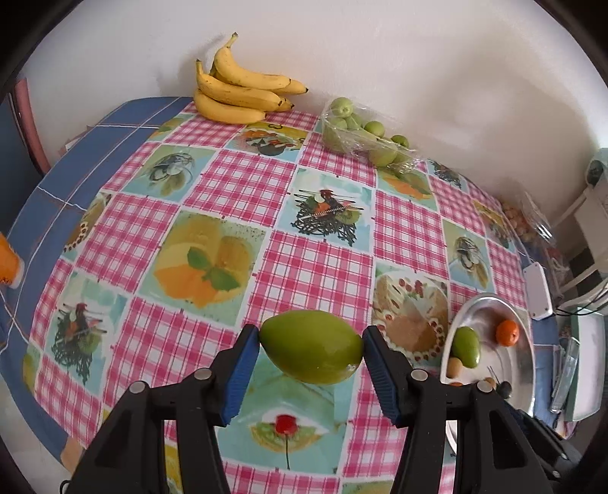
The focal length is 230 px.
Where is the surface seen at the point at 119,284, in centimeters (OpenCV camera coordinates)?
(-20.7, 1.8, 19.4)

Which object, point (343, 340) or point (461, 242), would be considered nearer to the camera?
point (343, 340)

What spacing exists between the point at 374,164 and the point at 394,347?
0.288 meters

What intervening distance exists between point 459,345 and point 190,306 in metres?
0.293

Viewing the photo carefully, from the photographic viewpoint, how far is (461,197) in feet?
1.310

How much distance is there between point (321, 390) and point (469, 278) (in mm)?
272

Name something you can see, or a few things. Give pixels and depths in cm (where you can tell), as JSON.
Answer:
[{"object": "green mango", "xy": [311, 346], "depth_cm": 10.0}, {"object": "bowl", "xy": [528, 360]}]

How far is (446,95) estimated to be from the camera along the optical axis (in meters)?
0.314

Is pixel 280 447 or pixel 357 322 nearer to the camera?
pixel 280 447

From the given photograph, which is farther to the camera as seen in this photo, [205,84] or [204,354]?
[205,84]

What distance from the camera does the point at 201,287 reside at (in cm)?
21.7

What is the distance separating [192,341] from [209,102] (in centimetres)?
40.9

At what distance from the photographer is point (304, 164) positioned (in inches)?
12.81

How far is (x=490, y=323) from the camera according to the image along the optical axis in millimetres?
262

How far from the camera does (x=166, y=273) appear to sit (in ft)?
0.703

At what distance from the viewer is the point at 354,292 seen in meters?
0.248

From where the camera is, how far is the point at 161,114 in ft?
1.153

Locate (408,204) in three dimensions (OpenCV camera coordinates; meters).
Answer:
(0.158, -0.099, 0.334)
